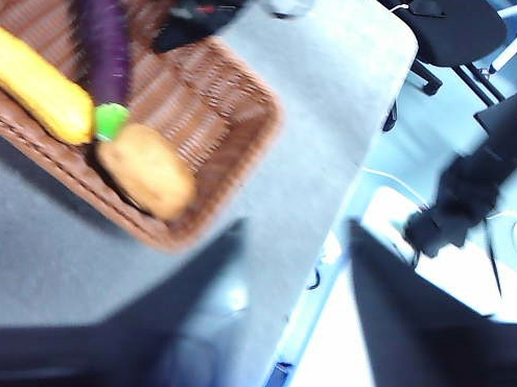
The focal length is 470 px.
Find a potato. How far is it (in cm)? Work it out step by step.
Pixel: (145, 170)
Endpoints: (118, 131), (182, 212)
Apparent size = √((182 - 118)² + (212 - 131)²) = 103 px
Real size ≈ 10.1 cm
Distance = focal length × real size / apparent size = 470 × 10.1 / 103 = 46.1 cm
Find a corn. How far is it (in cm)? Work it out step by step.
Pixel: (25, 79)
Endpoints: (13, 96), (44, 59)
Apparent size = √((44 - 13)² + (96 - 59)²) = 48 px
Real size ≈ 4.3 cm
Distance = focal length × real size / apparent size = 470 × 4.3 / 48 = 42.1 cm
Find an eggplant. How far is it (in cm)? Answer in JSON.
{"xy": [103, 43], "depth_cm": 47.7}
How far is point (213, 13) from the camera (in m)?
0.410
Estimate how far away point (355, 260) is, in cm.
10.2
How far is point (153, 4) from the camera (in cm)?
51.1
